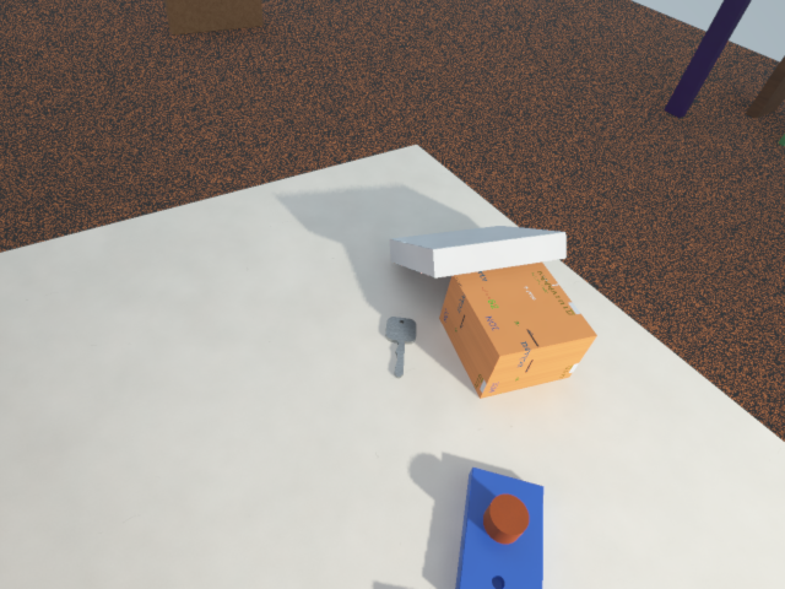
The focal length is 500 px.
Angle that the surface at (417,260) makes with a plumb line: 0°
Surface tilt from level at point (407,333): 1°
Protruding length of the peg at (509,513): 15 mm
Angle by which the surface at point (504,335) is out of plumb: 90°
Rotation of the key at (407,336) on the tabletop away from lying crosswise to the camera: 87°
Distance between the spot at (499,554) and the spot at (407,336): 159 mm
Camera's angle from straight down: 44°
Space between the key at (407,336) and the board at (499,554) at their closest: 79 mm
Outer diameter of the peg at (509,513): 22 mm
